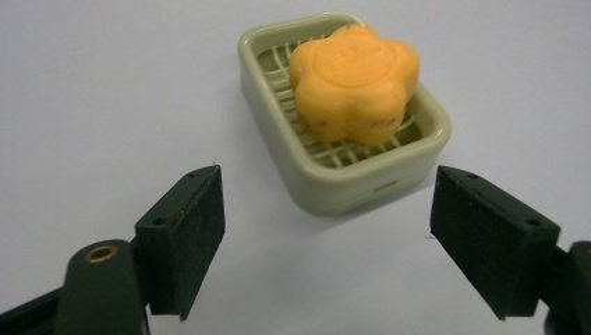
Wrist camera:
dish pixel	x=328, y=184
